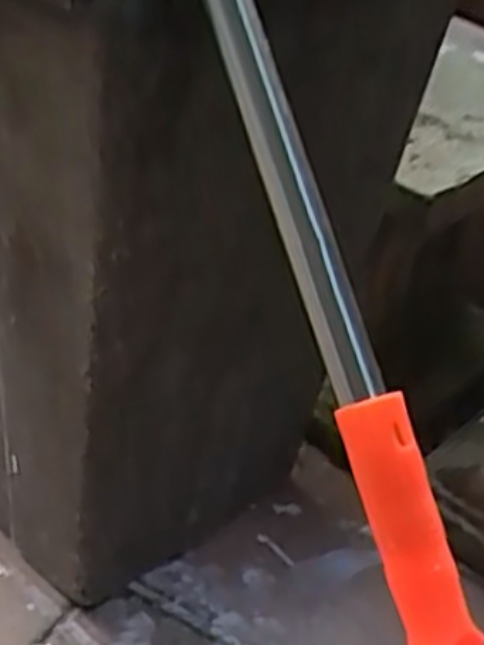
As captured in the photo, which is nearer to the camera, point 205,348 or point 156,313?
point 156,313

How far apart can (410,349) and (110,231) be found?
504 millimetres

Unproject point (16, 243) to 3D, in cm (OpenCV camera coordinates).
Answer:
(-13.7, -4.8, 59.8)

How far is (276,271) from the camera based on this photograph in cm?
68.9

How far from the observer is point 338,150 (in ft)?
2.56

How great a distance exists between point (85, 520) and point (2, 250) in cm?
22.9

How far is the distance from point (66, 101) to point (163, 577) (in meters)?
0.43

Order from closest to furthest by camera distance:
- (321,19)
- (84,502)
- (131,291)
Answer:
(131,291) → (321,19) → (84,502)

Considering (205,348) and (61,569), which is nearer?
(205,348)

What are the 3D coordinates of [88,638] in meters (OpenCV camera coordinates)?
(-0.122, 0.254, 0.762)

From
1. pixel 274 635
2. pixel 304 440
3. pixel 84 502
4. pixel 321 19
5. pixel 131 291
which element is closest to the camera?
pixel 131 291

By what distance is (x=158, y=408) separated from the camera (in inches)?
27.34

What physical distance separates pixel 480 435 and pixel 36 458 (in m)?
0.40

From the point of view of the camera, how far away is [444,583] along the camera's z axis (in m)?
0.42

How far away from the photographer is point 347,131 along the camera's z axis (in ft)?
2.51

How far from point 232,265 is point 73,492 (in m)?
0.21

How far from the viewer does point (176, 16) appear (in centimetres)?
47.8

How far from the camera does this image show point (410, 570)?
42.1 centimetres

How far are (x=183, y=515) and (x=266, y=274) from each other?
0.24 m

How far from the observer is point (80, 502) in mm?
710

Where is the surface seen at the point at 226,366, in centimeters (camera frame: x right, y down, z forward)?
(-1.1, 3.2, 71.7)

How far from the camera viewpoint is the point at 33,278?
0.62 meters
